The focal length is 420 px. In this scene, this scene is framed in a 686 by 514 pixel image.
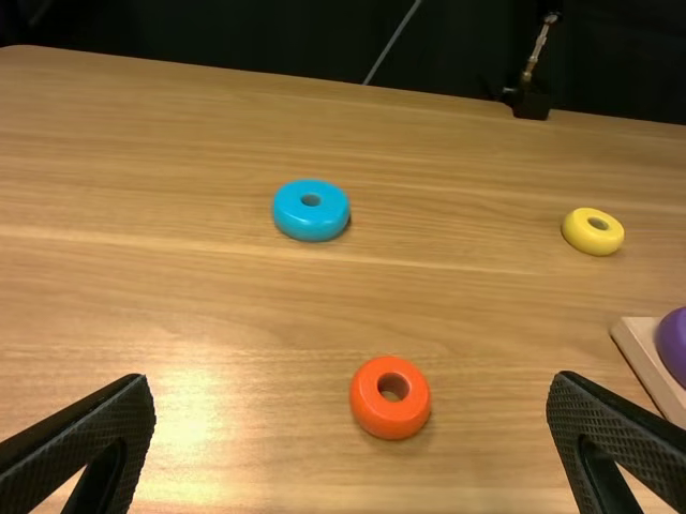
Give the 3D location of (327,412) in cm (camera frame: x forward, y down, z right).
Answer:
(22.3, 8.4, -1.0)

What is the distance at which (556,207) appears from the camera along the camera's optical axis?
15.92 inches

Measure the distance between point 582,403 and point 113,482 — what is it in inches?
3.14

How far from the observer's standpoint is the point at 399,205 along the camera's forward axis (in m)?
0.373

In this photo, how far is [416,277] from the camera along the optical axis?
0.307m

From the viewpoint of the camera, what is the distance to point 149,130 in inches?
16.38

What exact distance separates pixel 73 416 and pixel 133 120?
432mm

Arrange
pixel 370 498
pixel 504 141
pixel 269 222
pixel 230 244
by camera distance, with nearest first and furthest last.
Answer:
pixel 370 498, pixel 230 244, pixel 269 222, pixel 504 141

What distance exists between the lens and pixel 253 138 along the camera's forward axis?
1.409 ft

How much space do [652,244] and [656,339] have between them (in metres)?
0.160

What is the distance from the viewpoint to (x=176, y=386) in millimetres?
223

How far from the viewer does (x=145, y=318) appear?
0.252 meters

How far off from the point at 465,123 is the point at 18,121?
1.576ft

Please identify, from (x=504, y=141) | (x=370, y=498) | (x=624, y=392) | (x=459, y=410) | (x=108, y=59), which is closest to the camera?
(x=370, y=498)

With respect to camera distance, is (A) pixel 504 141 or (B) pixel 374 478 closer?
(B) pixel 374 478

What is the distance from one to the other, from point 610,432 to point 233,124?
446 millimetres

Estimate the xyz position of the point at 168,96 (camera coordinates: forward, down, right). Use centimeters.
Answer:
(47.6, -18.1, -20.3)

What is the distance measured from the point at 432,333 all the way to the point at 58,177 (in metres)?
0.322

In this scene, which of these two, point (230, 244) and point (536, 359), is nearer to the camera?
point (536, 359)

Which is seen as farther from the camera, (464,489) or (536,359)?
(536,359)

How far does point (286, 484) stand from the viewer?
194 mm

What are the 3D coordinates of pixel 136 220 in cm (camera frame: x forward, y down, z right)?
(31.6, -2.6, -15.9)

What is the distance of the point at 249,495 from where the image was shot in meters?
0.188
